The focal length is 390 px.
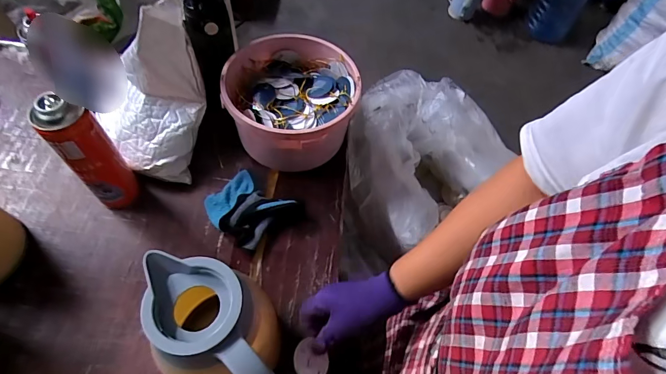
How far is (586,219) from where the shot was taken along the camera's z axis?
0.232 m

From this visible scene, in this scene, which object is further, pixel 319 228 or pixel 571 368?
pixel 319 228

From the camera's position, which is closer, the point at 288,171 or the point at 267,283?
the point at 267,283

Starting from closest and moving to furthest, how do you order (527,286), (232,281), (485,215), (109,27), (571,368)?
1. (571,368)
2. (527,286)
3. (232,281)
4. (485,215)
5. (109,27)

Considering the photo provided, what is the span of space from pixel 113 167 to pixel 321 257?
34.2cm

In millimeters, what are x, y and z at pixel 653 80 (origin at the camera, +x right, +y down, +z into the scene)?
(202, -67, 245)

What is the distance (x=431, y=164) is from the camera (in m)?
0.926

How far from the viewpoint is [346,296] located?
0.486 meters

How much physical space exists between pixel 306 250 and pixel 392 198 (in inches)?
9.05

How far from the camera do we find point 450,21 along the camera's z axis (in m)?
1.997

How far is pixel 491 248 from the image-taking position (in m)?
0.299

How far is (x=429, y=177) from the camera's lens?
1.050m

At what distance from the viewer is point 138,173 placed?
0.658 m

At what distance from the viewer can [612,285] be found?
0.624 feet

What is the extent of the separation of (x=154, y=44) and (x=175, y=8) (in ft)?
0.211

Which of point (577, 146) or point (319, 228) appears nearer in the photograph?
point (577, 146)

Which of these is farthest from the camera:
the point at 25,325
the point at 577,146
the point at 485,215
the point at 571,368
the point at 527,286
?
the point at 25,325

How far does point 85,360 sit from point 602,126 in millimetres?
644

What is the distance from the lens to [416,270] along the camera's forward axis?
0.440 metres

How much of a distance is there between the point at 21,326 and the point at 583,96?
724mm

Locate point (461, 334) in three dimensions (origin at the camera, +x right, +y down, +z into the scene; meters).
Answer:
(0.096, 0.111, 0.291)

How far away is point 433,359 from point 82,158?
510 mm

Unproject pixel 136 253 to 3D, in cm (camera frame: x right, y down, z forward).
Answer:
(-30.3, 10.3, 60.0)
